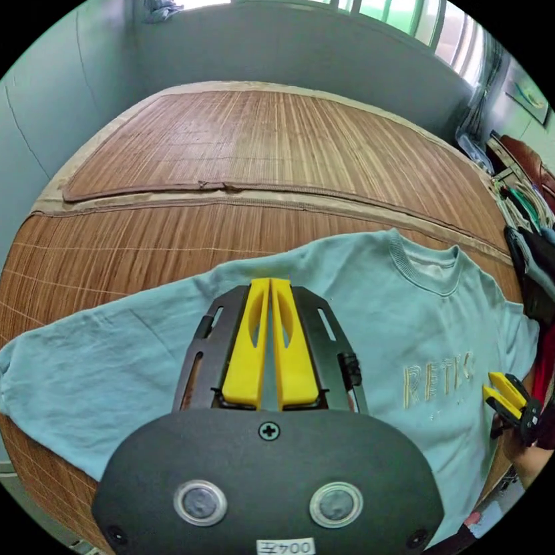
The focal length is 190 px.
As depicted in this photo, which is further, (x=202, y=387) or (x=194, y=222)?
(x=194, y=222)

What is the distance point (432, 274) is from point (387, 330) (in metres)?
0.13

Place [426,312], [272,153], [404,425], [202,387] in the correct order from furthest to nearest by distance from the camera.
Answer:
[272,153] → [426,312] → [404,425] → [202,387]

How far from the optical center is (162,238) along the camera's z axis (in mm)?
209

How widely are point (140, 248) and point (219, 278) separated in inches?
4.95

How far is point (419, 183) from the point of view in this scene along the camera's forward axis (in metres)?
0.35

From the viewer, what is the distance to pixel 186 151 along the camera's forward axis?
29.3cm

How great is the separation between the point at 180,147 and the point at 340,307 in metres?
0.41

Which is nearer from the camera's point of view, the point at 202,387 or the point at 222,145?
the point at 202,387

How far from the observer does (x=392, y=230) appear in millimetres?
230

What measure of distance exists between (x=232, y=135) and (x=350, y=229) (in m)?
0.32

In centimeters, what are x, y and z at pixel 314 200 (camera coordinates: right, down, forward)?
(5.4, -11.2, 26.2)

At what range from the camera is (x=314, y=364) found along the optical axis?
0.07m

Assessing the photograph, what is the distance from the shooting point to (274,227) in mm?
232

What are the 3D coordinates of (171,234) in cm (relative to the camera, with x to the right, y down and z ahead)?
(-13.4, -5.5, 21.3)

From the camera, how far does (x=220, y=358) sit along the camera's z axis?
7.0 cm

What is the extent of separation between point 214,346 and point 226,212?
0.20 meters

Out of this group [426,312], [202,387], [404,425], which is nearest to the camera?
[202,387]

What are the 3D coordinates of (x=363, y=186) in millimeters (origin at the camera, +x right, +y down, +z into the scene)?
(155, -162, 297)

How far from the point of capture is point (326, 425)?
0.05m

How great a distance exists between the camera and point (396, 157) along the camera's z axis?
0.39m

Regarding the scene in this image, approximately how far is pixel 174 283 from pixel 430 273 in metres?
0.34

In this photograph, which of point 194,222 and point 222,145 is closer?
point 194,222
